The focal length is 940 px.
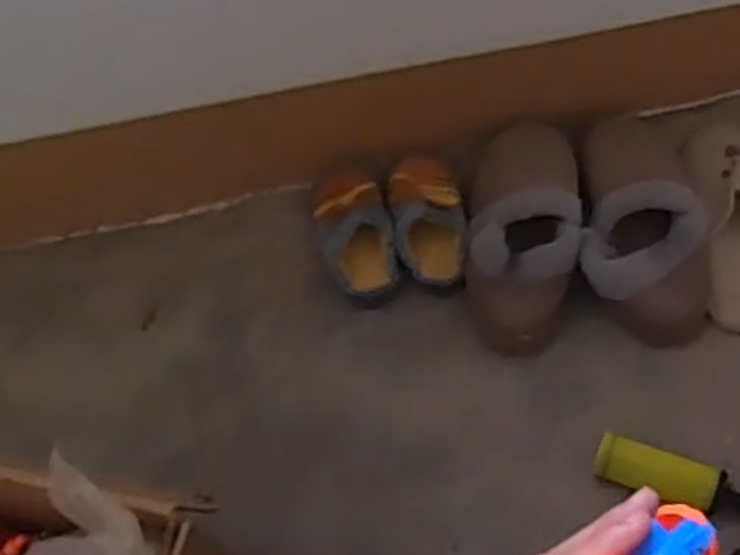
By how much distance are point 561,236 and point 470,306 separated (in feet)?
0.399

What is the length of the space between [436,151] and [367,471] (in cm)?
39.6

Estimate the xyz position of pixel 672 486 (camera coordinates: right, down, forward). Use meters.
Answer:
(0.286, 0.198, 0.853)

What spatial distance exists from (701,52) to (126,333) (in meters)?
0.766

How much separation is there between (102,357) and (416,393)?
1.111 ft

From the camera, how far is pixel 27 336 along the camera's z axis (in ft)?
3.543

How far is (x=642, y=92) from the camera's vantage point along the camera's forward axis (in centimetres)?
116.5

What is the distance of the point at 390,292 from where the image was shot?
1.015 meters

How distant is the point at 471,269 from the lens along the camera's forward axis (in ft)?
3.237

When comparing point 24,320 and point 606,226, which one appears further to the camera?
point 24,320

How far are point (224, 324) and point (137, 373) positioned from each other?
0.334ft

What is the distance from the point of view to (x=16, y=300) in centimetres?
109.9

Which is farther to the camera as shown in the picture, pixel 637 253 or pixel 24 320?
pixel 24 320

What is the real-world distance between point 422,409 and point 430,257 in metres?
0.162

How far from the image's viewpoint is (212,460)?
38.81 inches

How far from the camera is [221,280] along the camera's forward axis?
1.074 m

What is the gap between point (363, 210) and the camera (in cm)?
101.6

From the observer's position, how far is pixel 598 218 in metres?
0.962

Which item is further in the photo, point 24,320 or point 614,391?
point 24,320

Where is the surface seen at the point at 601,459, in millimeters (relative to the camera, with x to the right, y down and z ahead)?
(227, 178, 892)

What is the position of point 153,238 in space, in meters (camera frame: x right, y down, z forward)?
(-0.238, -0.043, 1.112)
